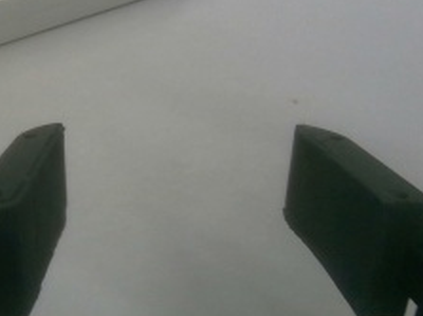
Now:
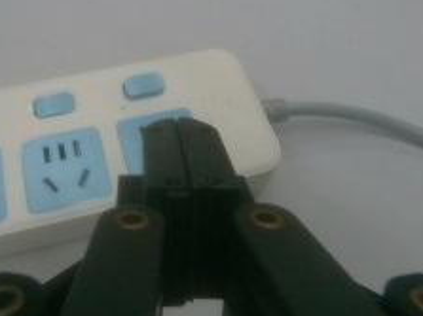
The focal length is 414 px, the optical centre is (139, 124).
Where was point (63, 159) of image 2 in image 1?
out of view
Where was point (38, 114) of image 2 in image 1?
out of view
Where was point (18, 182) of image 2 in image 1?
out of view
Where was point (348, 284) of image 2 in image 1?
on the gripper
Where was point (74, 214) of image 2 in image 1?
out of view
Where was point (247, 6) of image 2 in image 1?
out of view
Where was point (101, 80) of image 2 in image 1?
out of view
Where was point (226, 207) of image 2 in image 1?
on the gripper
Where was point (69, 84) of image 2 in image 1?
out of view
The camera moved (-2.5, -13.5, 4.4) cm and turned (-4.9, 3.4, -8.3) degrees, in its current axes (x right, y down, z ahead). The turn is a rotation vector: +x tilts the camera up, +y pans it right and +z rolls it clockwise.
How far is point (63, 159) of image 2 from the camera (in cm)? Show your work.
In image 1: out of view, so can't triangulate
Depth by eye ≈ 17.3 cm
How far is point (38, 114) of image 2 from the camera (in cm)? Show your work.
In image 1: out of view, so can't triangulate
Depth by eye ≈ 18.6 cm
